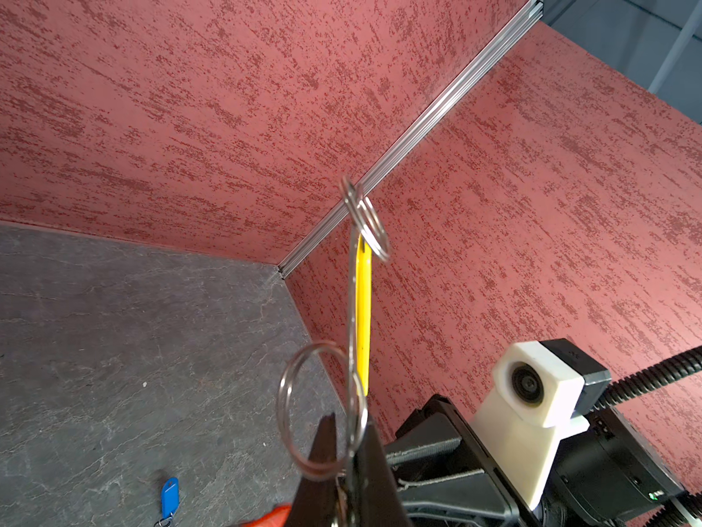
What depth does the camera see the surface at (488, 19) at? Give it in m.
0.677

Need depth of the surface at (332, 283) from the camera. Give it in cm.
93.5

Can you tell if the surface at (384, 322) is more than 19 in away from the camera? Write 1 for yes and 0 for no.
1

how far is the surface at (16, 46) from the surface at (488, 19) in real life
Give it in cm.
83.0

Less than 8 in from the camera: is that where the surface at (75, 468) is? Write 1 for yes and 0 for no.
0

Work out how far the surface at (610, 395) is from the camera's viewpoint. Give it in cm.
17.1

